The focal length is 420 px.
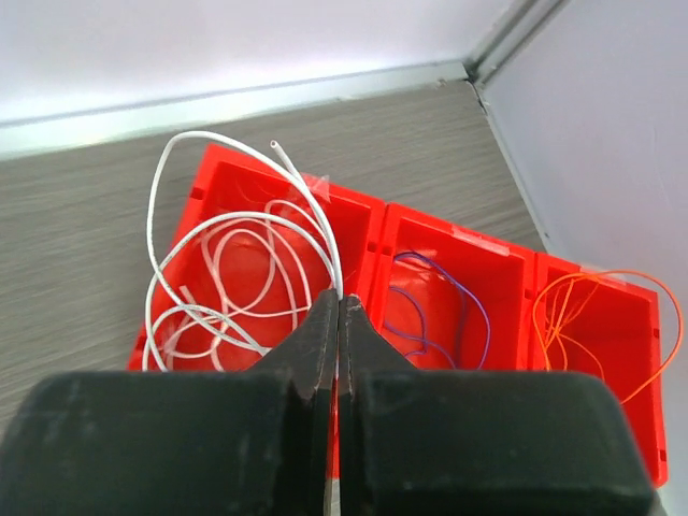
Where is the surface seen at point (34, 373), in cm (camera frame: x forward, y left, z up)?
(26.1, 19.5, -7.3)

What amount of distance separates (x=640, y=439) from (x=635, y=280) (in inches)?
6.07

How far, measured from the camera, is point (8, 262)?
272 mm

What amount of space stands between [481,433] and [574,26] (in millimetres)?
459

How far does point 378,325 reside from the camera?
25.4 centimetres

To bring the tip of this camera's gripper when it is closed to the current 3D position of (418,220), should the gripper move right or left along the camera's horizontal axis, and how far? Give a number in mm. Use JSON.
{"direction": "right", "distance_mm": 52}

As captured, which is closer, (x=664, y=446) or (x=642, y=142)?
(x=664, y=446)

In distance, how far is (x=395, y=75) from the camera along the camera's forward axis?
41.6 cm

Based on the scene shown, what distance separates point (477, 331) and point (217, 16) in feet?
0.973

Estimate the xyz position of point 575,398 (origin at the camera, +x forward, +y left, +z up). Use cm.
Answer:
(3.3, -1.8, -1.1)

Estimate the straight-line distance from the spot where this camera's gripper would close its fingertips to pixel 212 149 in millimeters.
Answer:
152

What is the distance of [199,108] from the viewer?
342 millimetres

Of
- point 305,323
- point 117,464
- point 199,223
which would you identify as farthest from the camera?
point 199,223

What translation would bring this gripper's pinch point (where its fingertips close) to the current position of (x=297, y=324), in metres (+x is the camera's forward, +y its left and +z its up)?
(0.169, 0.034, -0.032)

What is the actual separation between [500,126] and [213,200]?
0.371m

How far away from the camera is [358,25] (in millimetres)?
342

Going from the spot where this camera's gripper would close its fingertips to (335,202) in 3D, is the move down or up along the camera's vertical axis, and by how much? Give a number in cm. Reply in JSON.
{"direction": "up", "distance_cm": 5.4}

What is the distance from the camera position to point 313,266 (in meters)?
0.333

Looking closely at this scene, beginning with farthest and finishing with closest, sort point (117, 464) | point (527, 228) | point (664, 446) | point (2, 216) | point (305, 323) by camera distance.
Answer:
1. point (527, 228)
2. point (664, 446)
3. point (2, 216)
4. point (305, 323)
5. point (117, 464)

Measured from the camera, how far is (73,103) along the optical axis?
0.305 meters

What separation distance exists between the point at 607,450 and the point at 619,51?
429 millimetres

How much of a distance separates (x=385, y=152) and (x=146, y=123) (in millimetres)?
201

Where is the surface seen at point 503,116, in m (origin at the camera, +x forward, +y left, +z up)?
(0.483, -0.182, 0.162)

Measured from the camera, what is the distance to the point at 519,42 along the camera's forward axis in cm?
42.4

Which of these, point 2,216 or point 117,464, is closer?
point 117,464

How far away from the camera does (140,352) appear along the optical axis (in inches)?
8.51
